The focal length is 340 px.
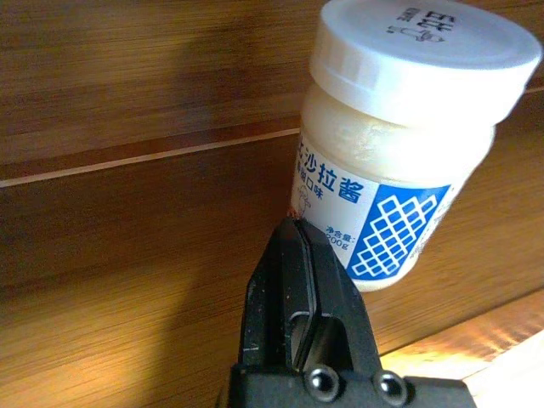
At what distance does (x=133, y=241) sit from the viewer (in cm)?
15.8

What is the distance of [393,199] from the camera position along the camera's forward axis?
95 millimetres

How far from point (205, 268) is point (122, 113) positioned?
0.322ft

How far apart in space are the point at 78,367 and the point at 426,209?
0.428 ft

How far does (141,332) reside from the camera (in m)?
0.13

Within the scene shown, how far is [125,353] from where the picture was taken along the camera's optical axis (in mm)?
123

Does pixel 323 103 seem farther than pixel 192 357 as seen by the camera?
No

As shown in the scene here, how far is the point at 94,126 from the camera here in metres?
0.18

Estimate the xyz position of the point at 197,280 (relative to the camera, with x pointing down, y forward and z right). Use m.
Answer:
(0.033, 0.145, -0.032)

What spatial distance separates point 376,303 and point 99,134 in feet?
0.55

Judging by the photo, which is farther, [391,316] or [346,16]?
[391,316]

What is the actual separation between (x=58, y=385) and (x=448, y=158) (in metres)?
0.14

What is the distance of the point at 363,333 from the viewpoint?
0.07 m

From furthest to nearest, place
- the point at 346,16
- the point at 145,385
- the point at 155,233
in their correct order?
the point at 155,233, the point at 145,385, the point at 346,16

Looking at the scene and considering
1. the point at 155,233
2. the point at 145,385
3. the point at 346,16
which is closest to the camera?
the point at 346,16

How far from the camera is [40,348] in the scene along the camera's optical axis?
0.400ft

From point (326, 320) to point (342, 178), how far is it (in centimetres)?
4.2

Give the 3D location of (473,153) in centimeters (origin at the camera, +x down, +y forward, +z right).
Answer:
(-1.3, 8.7, 5.2)

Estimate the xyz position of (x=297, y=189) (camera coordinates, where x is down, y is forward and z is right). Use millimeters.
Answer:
(-5, 112, 9)

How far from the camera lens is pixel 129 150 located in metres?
0.20

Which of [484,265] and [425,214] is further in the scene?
[484,265]

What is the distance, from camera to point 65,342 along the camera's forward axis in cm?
12.4
